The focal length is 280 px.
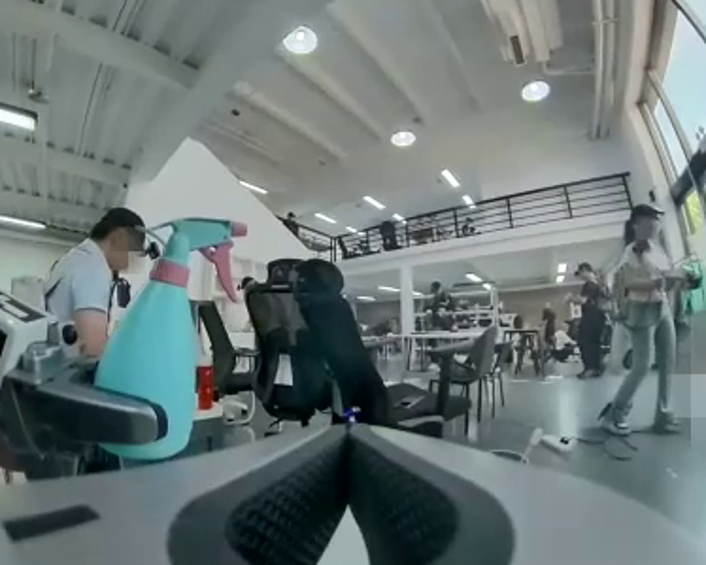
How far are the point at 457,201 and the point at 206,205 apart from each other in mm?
5588

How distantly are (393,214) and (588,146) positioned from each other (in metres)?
4.723

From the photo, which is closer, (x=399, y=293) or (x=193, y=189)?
(x=193, y=189)

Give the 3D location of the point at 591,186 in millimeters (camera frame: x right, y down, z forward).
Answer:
(4609, -1869, 4456)

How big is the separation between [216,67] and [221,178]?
2.810 meters

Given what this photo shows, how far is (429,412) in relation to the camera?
1.151 m

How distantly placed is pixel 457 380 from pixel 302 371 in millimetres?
1212

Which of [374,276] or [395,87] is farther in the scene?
[374,276]

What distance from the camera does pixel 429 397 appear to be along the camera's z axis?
1.375 meters

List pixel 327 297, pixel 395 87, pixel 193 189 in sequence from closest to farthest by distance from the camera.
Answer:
pixel 327 297 < pixel 193 189 < pixel 395 87

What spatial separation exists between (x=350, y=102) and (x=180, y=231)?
638.3 centimetres

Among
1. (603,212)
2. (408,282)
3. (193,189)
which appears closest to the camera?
(193,189)

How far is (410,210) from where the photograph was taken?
7222 mm

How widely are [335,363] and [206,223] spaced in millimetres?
967

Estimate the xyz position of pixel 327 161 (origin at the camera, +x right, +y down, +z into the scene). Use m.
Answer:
(-0.645, -3.101, 6.993)

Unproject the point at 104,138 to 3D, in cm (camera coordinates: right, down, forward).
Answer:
(-247.0, -144.6, 213.8)

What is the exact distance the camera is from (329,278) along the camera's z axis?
1053 millimetres

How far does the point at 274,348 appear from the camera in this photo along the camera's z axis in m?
1.438

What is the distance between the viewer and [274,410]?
140.0 cm

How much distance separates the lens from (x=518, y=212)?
5258 mm

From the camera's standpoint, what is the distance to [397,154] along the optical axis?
6599 millimetres

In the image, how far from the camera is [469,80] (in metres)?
4.704
